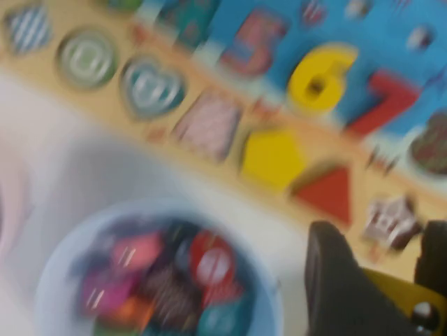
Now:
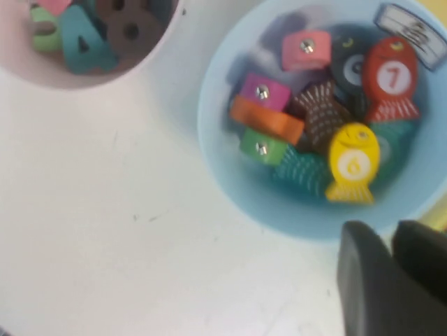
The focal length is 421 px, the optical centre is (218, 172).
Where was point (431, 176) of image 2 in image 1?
out of view
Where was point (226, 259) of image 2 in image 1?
out of view
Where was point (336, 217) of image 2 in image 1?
out of view
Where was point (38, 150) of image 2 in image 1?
out of view
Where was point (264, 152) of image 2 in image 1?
out of view
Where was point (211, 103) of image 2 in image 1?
[60, 309]
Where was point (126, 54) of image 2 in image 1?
out of view
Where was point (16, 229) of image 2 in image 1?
out of view
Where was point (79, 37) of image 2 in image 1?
out of view
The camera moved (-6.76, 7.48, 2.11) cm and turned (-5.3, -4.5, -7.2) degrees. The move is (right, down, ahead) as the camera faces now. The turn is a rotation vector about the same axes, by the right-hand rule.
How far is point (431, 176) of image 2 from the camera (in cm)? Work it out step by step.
Match in image 1: out of view, so can't triangulate
Depth by eye ≈ 19.8 cm
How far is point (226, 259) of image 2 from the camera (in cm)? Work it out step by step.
Match in image 1: out of view, so can't triangulate
Depth by eye ≈ 26.5 cm
